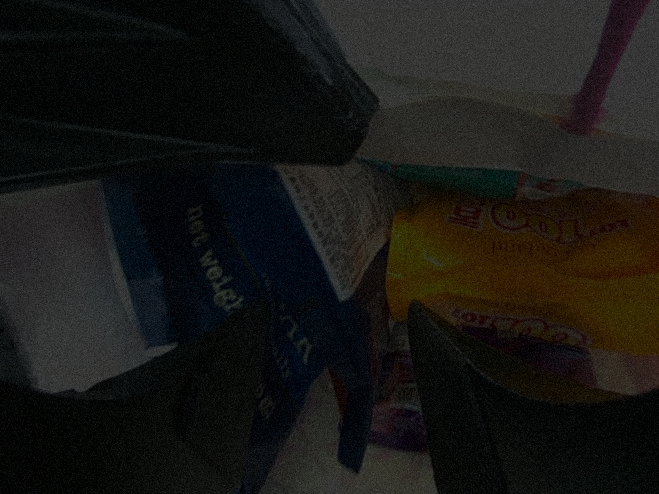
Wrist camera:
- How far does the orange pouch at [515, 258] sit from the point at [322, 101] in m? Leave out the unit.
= 0.138
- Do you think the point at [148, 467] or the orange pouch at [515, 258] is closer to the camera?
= point at [148, 467]
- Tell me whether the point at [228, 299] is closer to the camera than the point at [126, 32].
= no
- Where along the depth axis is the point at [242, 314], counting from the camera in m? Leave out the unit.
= 0.128
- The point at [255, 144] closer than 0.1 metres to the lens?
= yes
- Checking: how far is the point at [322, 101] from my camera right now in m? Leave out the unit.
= 0.068
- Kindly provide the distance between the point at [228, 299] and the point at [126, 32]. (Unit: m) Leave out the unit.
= 0.116
